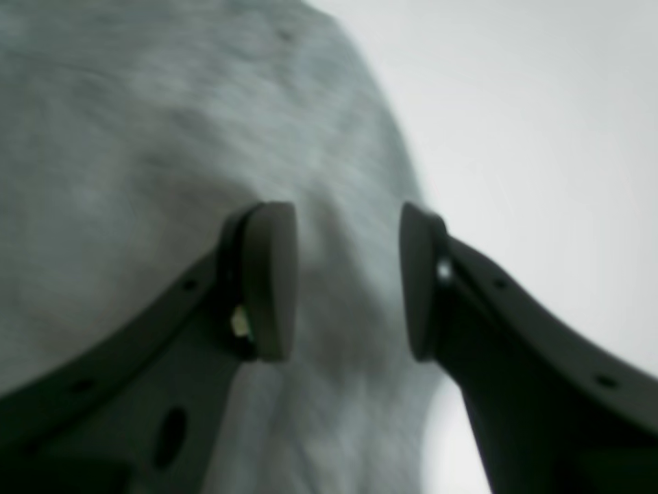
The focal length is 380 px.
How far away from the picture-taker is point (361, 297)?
0.585ft

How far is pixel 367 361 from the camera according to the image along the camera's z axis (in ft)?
0.560

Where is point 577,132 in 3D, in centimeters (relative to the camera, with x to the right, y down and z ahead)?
(13.8, -6.4, 20.2)

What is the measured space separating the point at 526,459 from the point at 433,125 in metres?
0.177

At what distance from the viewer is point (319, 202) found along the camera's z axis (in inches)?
7.44

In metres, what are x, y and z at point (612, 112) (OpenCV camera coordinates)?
(0.161, -0.076, 0.204)

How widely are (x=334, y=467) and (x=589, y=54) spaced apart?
26.4cm

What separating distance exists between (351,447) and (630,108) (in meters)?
0.236

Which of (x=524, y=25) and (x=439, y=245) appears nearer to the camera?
(x=439, y=245)

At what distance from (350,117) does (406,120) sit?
31mm

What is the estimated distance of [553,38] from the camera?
218mm

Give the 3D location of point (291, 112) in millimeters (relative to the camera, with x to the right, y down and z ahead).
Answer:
(-20, -73, 207)

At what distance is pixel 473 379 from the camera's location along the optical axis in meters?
0.080

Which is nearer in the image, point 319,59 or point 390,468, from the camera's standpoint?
point 390,468

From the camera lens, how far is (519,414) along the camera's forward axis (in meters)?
0.065

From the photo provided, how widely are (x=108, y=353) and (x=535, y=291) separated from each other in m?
0.181

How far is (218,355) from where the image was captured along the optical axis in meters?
0.090

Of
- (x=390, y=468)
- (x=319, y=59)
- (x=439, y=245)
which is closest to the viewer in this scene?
(x=439, y=245)

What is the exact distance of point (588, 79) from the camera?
0.210 meters

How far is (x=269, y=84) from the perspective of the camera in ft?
0.694

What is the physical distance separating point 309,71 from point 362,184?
3.02 inches

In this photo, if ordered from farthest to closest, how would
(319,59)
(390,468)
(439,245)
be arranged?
(319,59) > (390,468) > (439,245)
